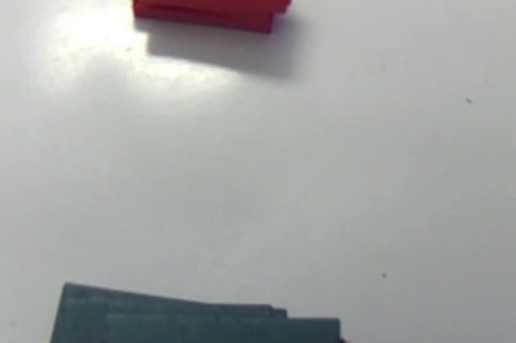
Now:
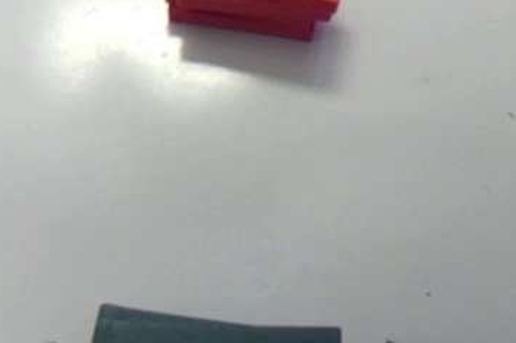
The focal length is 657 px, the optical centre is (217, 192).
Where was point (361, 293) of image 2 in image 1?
[317, 273]
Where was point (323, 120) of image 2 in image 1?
[281, 108]
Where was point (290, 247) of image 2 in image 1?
[247, 230]
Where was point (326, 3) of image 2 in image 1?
out of view
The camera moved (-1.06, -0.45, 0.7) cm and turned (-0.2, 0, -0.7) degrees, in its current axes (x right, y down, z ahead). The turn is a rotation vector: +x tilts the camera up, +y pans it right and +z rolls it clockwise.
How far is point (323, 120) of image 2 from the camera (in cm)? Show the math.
In image 1: (281, 108)
Lens distortion: small
With the camera's turn undone = (281, 108) rotated by (0.2, 0, 0.7) degrees = (282, 106)
Disparity in x = 282 − 323 = -41 px
Pixels from centre = 282 − 217 = 65 px
Depth = (focal length × move right − pixels from centre × move ahead) / disparity = (657 × (-1.06) − 65 × 0.7) / (-41) = (-696.42 − 45.5) / (-41) = -741.92 / (-41) = 18.1 cm
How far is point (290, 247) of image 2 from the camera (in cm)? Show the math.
In image 1: (247, 230)
Lens distortion: small
With the camera's turn undone = (247, 230) rotated by (0.2, 0, 0.7) degrees = (247, 228)
Disparity in x = 247 − 290 = -43 px
Pixels from centre = 247 − 217 = 30 px
Depth = (focal length × move right − pixels from centre × move ahead) / disparity = (657 × (-1.06) − 30 × 0.7) / (-43) = (-696.42 − 21) / (-43) = -717.42 / (-43) = 16.7 cm
